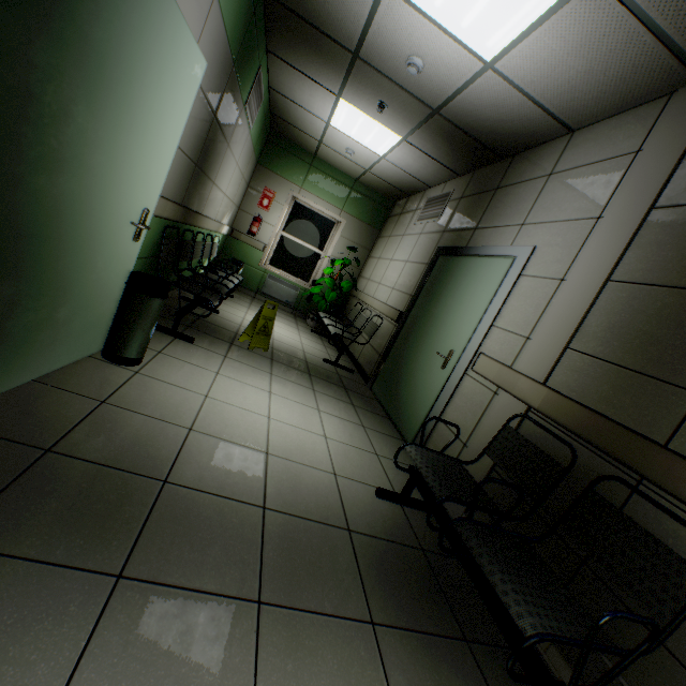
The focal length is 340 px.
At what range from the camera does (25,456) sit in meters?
1.43

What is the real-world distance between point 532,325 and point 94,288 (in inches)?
118

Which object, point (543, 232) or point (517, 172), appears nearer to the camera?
point (543, 232)

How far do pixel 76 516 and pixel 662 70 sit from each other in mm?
3967

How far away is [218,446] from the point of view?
2.08 meters

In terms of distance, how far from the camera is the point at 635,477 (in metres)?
1.66

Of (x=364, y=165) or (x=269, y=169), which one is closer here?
(x=364, y=165)

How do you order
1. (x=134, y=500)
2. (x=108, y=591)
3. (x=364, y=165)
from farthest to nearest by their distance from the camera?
(x=364, y=165) → (x=134, y=500) → (x=108, y=591)

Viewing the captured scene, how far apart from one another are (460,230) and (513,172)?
837 millimetres

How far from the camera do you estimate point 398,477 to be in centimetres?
278

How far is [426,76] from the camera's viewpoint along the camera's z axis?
3279mm

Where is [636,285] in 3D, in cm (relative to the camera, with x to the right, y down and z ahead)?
(173, -34, 203)

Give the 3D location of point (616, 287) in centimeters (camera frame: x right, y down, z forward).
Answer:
(170, -34, 213)

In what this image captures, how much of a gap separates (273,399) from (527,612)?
2.32 meters

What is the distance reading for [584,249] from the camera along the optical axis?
2438mm

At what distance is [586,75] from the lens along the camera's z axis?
247 cm

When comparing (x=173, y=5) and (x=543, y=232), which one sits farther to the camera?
(x=543, y=232)

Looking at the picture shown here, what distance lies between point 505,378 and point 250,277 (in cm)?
630

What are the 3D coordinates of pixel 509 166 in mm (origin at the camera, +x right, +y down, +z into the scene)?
(1875, -1984, 3859)

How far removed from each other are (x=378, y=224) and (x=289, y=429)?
632 centimetres

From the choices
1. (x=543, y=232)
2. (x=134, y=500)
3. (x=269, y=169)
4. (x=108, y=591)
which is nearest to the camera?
(x=108, y=591)

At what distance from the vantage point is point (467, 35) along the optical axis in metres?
2.62

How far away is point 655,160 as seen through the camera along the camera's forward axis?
2205 mm
